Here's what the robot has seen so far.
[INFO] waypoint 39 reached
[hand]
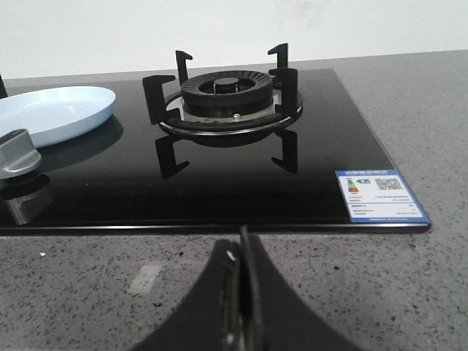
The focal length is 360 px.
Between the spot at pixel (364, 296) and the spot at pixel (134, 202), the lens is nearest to the spot at pixel (364, 296).
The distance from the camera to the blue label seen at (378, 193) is 255mm.
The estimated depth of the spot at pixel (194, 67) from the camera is 711mm.
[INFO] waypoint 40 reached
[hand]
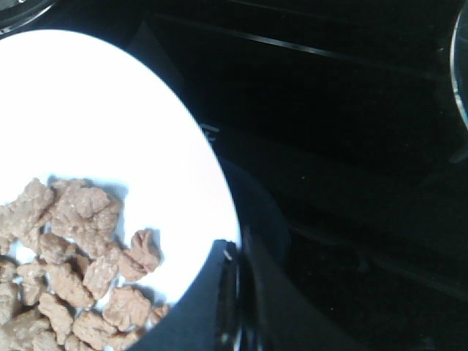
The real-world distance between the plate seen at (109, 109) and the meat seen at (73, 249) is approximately 68mm.
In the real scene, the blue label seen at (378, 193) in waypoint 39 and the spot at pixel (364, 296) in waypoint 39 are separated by 91mm, point to point.
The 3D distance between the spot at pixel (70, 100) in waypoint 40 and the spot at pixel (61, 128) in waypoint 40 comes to 20mm.
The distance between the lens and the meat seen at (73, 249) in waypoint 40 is 166mm.
